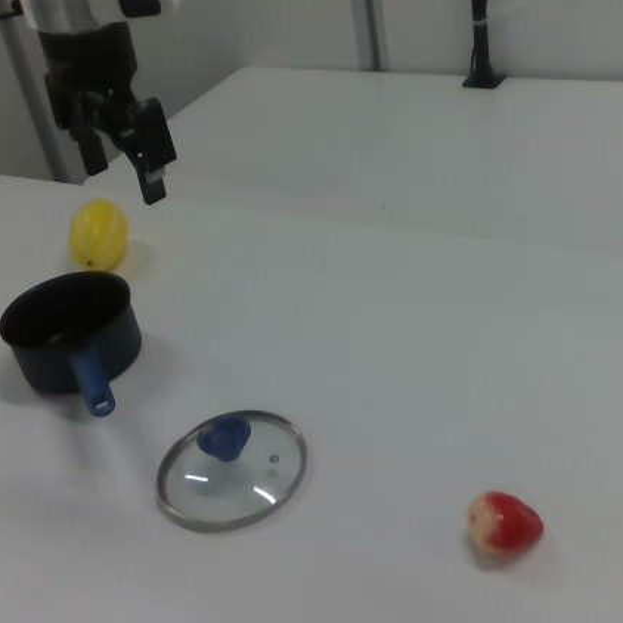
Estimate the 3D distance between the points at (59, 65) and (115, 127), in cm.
7.1
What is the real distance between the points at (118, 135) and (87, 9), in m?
0.116
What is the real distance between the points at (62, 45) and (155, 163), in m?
0.122
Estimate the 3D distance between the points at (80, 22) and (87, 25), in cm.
0.6
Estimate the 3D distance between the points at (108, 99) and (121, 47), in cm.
4.7
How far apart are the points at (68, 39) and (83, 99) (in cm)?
7.1
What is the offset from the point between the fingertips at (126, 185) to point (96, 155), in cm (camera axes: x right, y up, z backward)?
-3.3, 3.0, -1.5
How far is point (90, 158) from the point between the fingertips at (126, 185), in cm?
4.7
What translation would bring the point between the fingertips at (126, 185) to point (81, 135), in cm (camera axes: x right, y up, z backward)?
-3.9, 4.7, 1.1
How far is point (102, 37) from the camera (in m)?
0.744
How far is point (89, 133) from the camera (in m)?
0.863
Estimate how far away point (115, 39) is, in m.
0.754
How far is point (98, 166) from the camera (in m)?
0.882
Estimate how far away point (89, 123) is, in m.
0.824
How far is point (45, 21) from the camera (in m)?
0.722
